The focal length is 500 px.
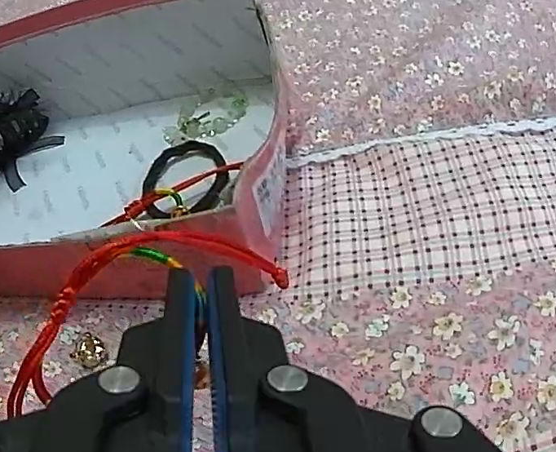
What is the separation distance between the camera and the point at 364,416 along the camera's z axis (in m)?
0.080

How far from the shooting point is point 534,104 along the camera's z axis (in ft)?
0.788

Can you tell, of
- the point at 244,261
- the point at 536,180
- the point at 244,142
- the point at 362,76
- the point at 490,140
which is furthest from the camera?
the point at 362,76

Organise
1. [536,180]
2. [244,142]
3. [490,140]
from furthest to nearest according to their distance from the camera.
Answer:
[244,142]
[490,140]
[536,180]

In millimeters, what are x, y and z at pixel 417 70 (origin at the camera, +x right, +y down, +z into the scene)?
(87, -90, 285)

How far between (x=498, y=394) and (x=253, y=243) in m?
0.109

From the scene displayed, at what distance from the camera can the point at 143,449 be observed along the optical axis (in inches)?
2.77

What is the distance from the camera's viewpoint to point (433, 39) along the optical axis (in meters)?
0.307

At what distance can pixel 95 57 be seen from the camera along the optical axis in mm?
305

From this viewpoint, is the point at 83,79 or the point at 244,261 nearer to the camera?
the point at 244,261

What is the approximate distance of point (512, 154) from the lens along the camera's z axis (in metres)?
0.223

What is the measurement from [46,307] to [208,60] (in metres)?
0.181

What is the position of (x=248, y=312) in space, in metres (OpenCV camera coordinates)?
(-0.012, 0.036, 0.205)

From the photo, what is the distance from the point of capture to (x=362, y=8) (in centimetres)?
36.3

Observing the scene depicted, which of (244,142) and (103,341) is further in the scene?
(244,142)

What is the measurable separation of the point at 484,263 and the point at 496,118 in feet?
0.305

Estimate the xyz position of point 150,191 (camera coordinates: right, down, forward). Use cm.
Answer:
(-6.8, -1.8, 26.1)

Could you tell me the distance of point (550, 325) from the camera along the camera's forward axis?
0.503 feet

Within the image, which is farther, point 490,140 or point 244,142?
point 244,142

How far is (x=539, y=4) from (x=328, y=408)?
1.157 feet

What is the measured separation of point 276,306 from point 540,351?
0.105 metres

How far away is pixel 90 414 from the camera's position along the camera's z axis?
70 mm

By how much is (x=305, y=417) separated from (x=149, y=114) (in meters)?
0.282
